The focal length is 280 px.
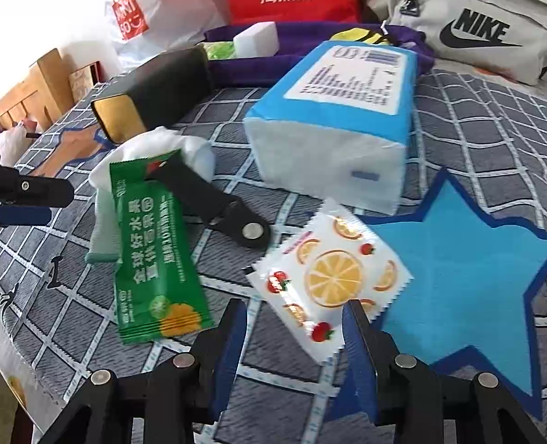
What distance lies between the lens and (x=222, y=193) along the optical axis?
17.2cm

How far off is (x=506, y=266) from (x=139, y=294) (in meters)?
0.20

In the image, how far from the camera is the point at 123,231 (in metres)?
0.16

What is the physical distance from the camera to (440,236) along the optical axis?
140 millimetres

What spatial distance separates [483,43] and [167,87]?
0.45m

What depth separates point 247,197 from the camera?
18.2cm

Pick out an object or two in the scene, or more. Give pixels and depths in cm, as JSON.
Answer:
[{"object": "white sponge", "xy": [255, 38], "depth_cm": 30.6}, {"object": "blue tissue pack", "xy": [334, 119], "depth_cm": 13.3}, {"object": "grey Nike bag", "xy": [473, 22], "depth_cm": 26.5}]

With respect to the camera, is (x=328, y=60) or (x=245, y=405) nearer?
(x=245, y=405)

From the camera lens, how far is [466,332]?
0.336 ft

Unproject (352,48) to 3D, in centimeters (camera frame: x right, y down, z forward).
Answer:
(6.3, -14.6, 19.9)

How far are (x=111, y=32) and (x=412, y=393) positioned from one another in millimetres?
692

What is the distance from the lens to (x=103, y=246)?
16.1cm

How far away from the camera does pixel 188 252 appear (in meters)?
0.16

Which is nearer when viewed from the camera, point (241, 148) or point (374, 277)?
point (374, 277)

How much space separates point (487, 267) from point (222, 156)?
0.20 m

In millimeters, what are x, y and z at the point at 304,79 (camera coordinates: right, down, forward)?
(19, -92, 166)

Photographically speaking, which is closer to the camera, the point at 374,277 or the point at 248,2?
the point at 374,277

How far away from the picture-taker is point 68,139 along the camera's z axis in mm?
327
